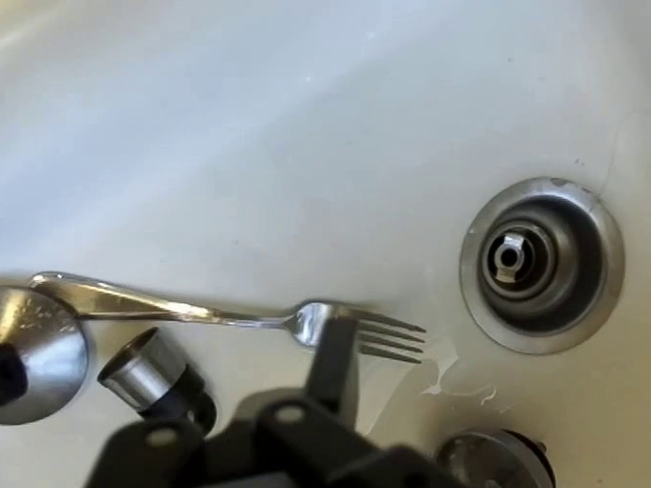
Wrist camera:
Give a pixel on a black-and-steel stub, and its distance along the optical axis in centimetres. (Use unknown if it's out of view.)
column 156, row 377, 38cm
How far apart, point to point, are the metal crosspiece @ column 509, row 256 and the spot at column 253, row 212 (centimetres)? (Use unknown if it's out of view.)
16
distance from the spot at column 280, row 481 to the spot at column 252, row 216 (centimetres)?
30
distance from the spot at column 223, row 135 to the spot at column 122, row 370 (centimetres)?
13
